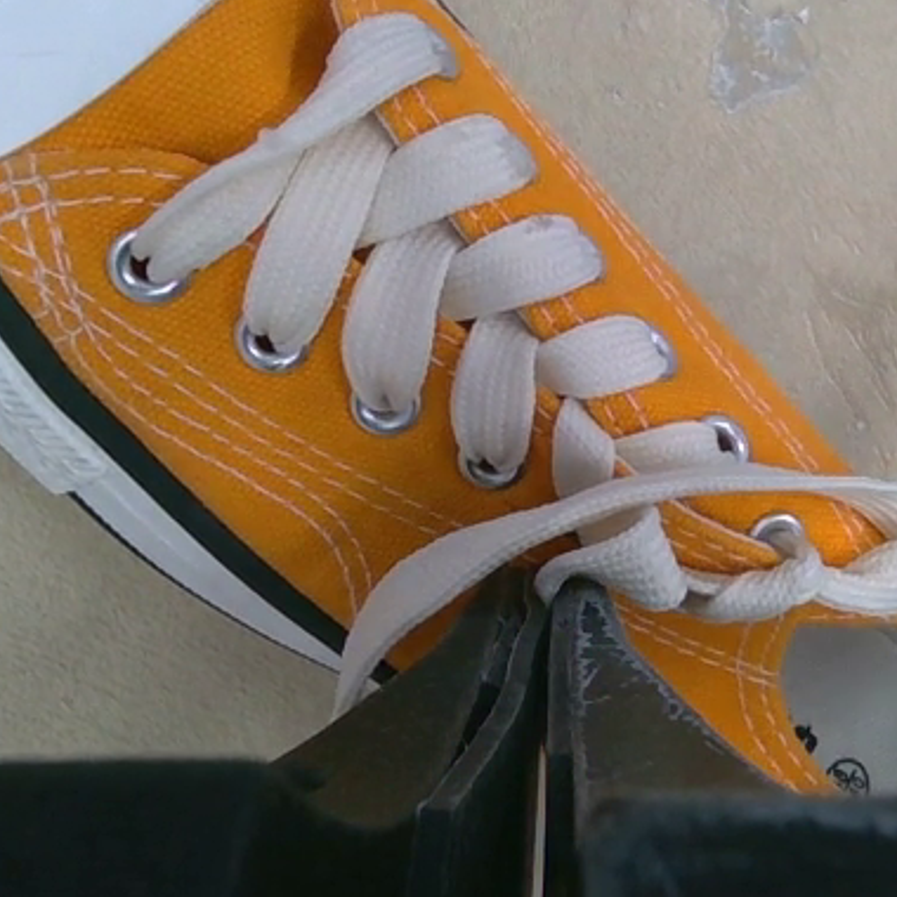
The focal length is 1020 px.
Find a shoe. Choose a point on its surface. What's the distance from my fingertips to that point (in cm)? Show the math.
Where the fingertips would meet: at (550, 588), depth: about 14.8 cm
Shoe: at (284, 298), depth: about 12.6 cm
Ahead = object depth - fingertip depth = 12.6 - 14.8 = -2.2 cm
Right of the fingertips: about -3.2 cm
Down from the fingertips: about -4.0 cm
Distance = sqrt(ahead^2 + right^2 + down^2) = sqrt((-2.2)^2 + (-3.2)^2 + (-4.0)^2) = 5.6 cm
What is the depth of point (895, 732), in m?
0.195
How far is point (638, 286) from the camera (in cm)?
14.4
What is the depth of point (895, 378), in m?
0.241
